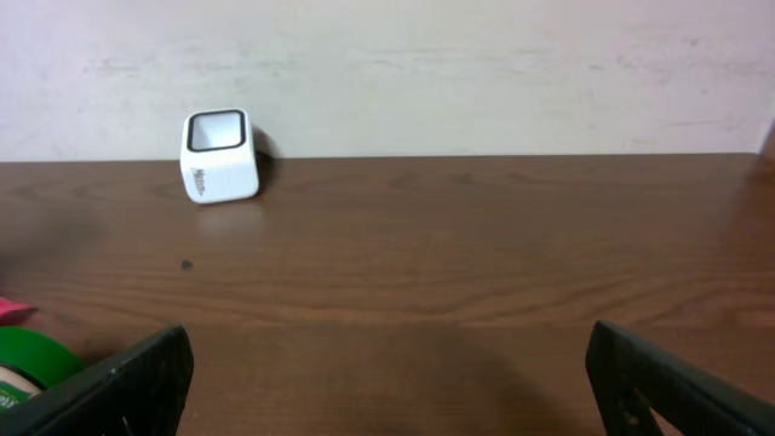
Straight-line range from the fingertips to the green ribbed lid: twenty-five centimetres.
